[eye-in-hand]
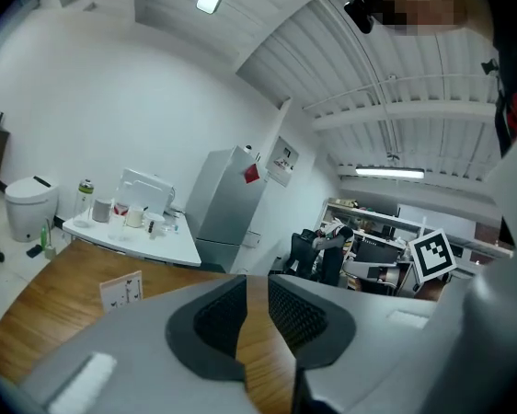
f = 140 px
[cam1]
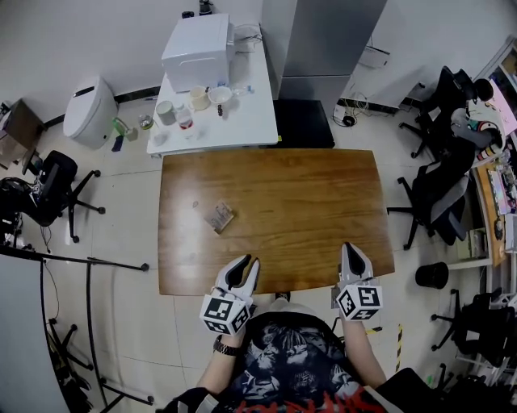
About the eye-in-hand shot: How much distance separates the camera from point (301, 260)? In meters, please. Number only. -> 1.9
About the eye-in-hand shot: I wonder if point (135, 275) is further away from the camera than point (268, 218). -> no
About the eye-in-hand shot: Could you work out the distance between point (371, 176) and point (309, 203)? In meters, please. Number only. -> 2.1
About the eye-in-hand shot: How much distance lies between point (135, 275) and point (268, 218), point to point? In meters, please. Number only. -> 1.9
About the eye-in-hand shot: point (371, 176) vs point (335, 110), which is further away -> point (371, 176)
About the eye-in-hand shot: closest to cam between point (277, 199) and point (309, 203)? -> point (277, 199)
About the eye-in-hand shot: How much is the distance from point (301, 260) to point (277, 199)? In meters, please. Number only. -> 1.0
